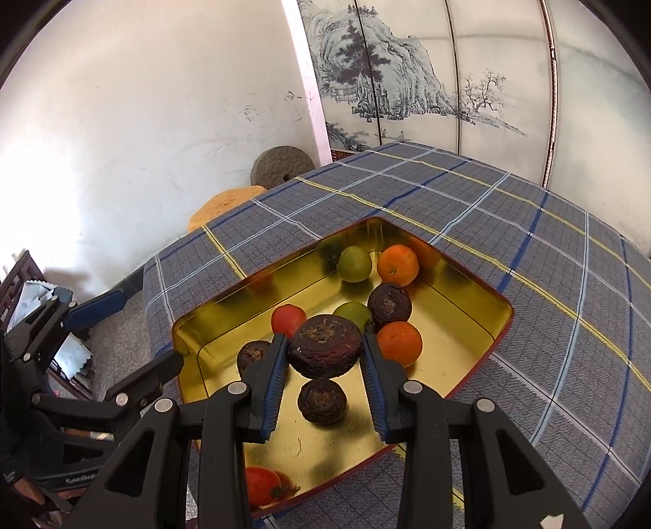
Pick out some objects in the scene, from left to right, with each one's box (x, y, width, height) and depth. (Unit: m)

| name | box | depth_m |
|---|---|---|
| gold metal tray | [173, 218, 340, 278] | 0.203 |
| round grey stone | [251, 146, 64, 44] | 1.511 |
| red tomato | [271, 304, 36, 35] | 0.205 |
| green lime | [333, 301, 39, 32] | 0.192 |
| green lime | [337, 246, 35, 37] | 0.237 |
| orange fruit | [377, 321, 46, 46] | 0.170 |
| orange fruit | [377, 244, 42, 43] | 0.223 |

